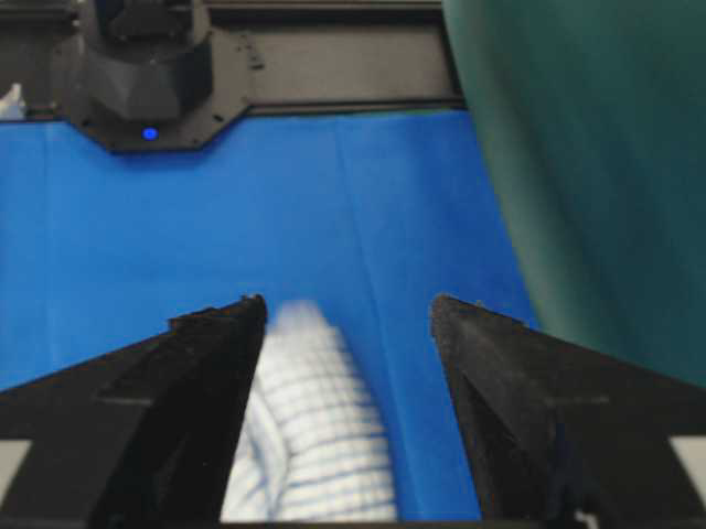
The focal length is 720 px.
Estimate depth: the towel at pixel (320,430). Answer in a sentence.
I'd estimate 541mm.
Need the camera-distance difference: point (254,130) minus point (509,507). Answer in a sentence.
Depth difference is 527mm.
Say the depth of point (612,238). Tell me briefly.
Roughly 536mm from the viewpoint.
